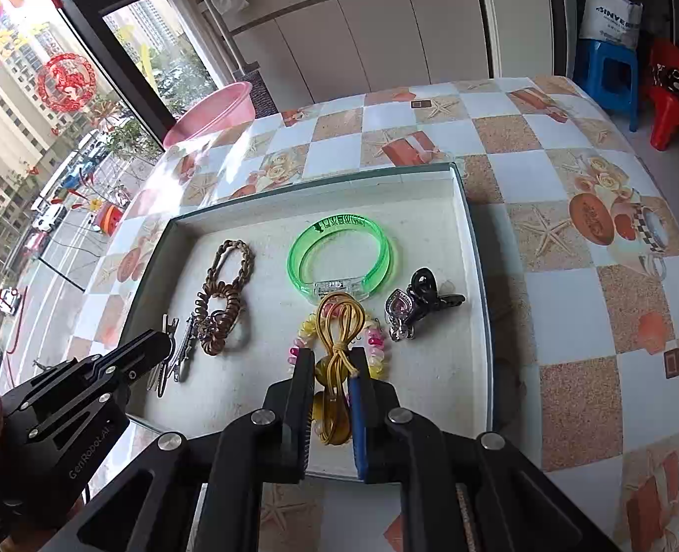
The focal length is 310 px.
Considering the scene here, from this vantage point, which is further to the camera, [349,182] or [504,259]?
[349,182]

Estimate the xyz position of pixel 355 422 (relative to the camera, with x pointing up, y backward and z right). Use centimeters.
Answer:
(-4.2, -8.1, 0.5)

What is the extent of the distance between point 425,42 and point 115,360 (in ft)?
4.729

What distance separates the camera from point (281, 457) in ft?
0.219

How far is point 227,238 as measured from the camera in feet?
0.962

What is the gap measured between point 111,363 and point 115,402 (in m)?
0.039

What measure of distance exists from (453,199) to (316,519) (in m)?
0.250

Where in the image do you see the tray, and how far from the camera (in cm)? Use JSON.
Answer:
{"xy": [476, 261], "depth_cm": 16.8}

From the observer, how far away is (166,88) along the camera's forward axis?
991 millimetres

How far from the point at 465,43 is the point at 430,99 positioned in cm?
108.1

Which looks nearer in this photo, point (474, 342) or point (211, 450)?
point (211, 450)

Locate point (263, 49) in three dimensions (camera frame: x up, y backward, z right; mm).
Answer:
(1034, -1081, -335)

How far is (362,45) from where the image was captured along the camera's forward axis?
3.450ft

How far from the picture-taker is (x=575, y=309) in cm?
15.8

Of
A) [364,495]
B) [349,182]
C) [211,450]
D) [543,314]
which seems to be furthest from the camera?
[349,182]

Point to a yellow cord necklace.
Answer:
(337, 340)

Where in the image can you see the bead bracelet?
(376,345)

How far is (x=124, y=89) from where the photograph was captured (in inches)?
30.68

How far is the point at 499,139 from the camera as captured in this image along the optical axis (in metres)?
0.255

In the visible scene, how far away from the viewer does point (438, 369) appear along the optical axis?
0.170 meters
